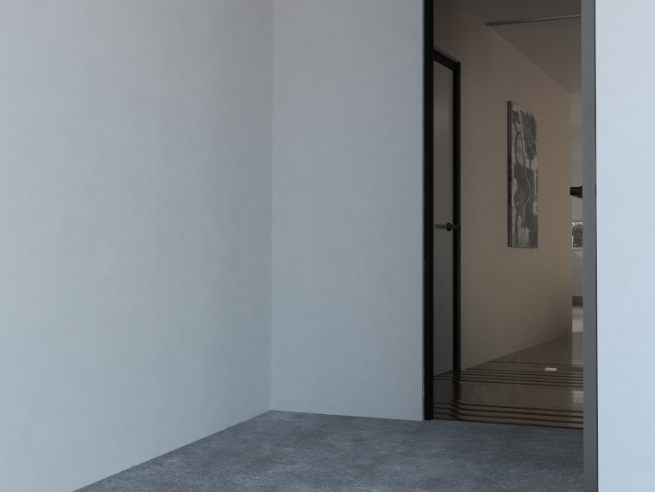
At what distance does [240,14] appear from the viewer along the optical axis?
3.48 m

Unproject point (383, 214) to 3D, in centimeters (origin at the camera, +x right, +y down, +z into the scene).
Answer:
(27, -15, 356)

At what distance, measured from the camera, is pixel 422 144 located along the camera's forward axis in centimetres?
350

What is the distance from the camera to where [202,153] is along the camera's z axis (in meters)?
3.17

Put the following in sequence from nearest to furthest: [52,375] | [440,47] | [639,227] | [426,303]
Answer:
[639,227], [52,375], [426,303], [440,47]

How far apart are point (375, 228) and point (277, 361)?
822 millimetres

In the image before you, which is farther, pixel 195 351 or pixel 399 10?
pixel 399 10

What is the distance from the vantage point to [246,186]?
353cm

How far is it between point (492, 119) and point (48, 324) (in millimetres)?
4127

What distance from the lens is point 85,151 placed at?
2.51m

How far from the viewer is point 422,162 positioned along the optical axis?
3500 millimetres

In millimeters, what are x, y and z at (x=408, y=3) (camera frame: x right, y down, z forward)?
(382, -1134, 3535)

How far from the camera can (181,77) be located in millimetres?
3034

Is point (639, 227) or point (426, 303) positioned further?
point (426, 303)

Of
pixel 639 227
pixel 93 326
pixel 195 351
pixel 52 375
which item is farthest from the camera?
pixel 195 351

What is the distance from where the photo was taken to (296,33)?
375 centimetres

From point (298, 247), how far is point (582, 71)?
1.73m

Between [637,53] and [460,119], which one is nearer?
[637,53]

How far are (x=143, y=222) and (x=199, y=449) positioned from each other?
905mm

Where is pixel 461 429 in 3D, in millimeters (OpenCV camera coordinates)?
(584, 797, 3291)

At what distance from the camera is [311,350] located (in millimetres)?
3684

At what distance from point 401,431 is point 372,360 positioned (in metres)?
0.42

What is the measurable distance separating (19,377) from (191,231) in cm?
101
